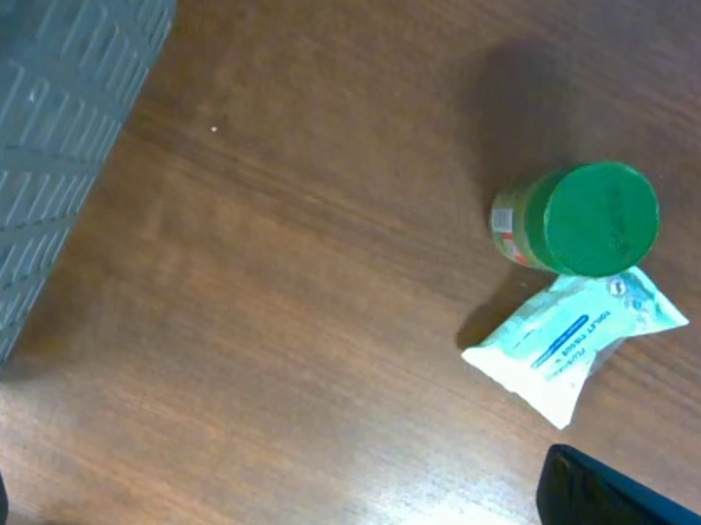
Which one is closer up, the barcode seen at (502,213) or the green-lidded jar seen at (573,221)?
green-lidded jar

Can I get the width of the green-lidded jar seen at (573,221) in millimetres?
61

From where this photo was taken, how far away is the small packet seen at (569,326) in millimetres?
357

